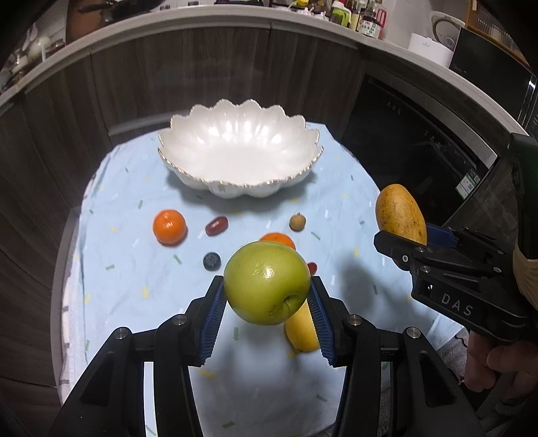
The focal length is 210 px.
Does the green apple fall short of being as close to the camera as the lemon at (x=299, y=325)?
No

Assuming x increases rightward, does the light blue cloth at (x=131, y=281) have a larger x-coordinate than the image's centre pixel?
No

Using a heat-style depth colormap where near is light and far is dark, would the green apple or the lemon be the lighter patch? Answer the lemon or the green apple.
The green apple

